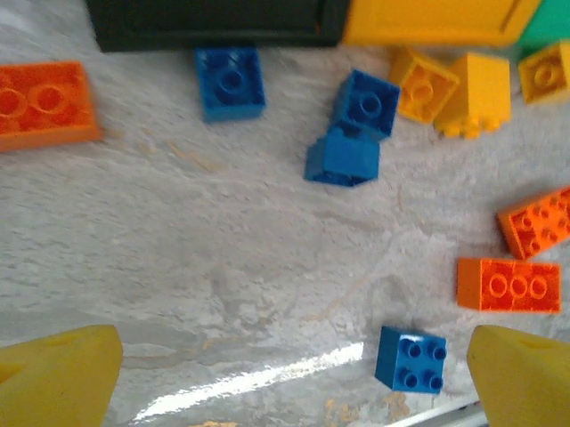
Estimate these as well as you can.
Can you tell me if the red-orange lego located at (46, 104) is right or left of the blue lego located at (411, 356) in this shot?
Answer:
left
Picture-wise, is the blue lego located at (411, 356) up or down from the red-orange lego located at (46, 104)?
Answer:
down
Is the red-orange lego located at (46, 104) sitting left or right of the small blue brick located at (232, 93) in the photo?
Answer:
left
